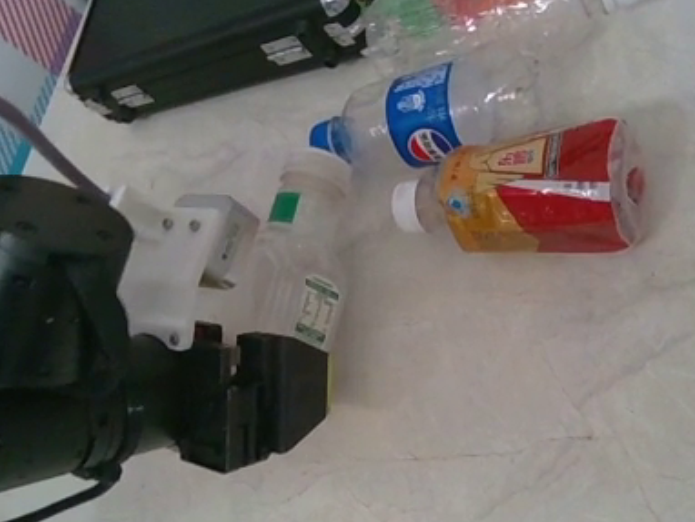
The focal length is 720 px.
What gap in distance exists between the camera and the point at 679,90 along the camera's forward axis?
0.39m

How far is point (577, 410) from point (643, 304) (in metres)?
0.06

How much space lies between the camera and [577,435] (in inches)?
13.45

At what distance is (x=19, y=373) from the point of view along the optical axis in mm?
251

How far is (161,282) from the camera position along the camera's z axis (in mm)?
335

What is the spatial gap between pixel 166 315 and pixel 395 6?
255mm

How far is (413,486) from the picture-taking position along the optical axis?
37.9 cm

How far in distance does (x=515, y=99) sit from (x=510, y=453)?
0.19 meters

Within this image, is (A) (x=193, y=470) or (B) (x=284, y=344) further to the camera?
(A) (x=193, y=470)

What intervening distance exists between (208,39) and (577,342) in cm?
35.1

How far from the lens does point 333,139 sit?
0.47 m

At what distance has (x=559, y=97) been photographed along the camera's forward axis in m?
0.43

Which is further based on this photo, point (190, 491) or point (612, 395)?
point (190, 491)

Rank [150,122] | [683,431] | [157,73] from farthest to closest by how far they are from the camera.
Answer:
[150,122] → [157,73] → [683,431]

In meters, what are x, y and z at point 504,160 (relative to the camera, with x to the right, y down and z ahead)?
(0.079, -0.050, 0.359)

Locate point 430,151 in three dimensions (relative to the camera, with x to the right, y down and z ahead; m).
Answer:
(0.048, -0.063, 0.420)

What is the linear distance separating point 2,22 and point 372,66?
0.50 metres

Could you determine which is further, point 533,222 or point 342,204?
point 342,204

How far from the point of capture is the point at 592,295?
367 millimetres

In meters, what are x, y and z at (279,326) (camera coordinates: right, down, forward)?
(-0.038, 0.037, 0.404)

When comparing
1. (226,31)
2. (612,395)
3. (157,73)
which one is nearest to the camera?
(612,395)

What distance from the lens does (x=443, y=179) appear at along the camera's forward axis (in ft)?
1.24

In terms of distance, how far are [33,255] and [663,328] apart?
0.28 metres
